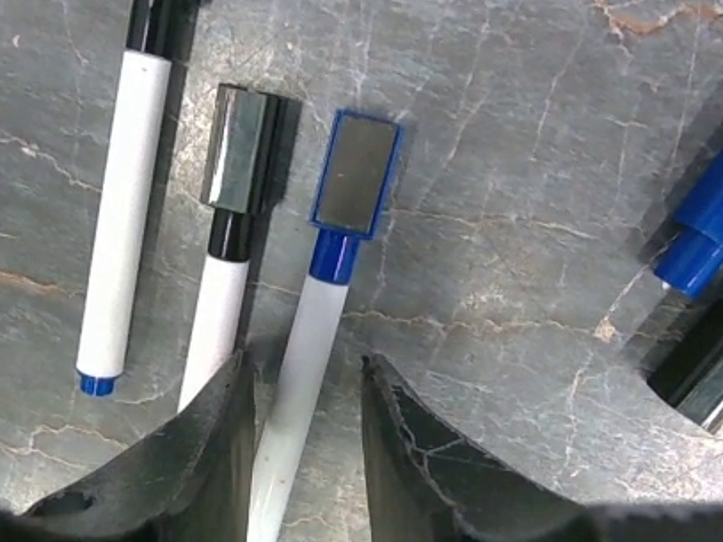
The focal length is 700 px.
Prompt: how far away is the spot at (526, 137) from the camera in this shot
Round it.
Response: Approx. 14 centimeters

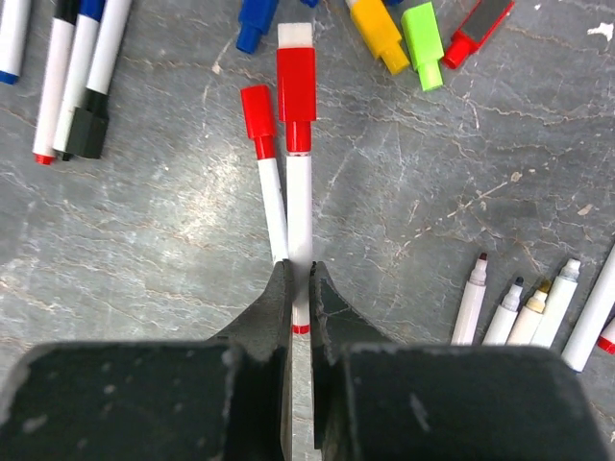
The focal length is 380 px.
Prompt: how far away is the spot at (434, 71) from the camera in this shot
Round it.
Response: Approx. 17 centimeters

